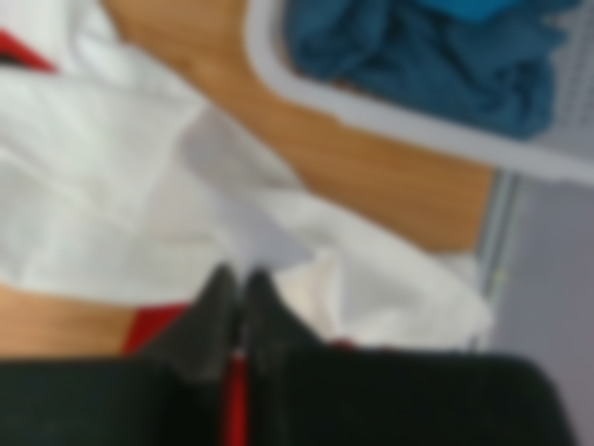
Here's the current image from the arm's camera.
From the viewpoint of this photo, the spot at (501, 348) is 432mm away.
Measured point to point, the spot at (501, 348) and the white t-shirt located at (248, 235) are 367mm apart.
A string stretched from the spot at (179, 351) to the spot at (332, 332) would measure 250mm.
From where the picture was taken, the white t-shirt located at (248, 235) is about 143mm away.
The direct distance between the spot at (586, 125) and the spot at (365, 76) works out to 156mm.
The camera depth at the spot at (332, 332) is 318mm.
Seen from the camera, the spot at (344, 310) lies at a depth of 326mm.
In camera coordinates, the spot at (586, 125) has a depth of 334mm.
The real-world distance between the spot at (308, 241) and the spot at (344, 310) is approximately 55mm.
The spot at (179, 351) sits 77mm from the camera.
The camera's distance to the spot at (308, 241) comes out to 330mm.
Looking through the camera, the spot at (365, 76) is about 312mm away.
